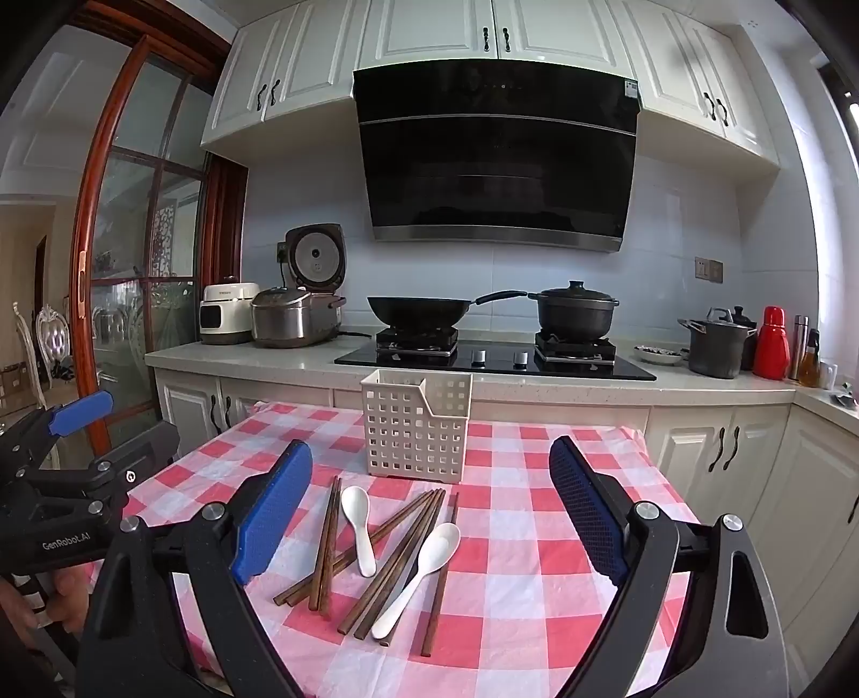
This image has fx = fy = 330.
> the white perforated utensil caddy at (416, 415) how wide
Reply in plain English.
I'd put it at 14.1 cm.
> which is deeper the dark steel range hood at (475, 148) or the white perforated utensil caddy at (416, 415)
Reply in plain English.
The dark steel range hood sits farther back.
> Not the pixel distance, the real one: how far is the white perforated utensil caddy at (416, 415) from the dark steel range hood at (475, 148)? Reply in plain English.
Best guess: 86.7 cm.
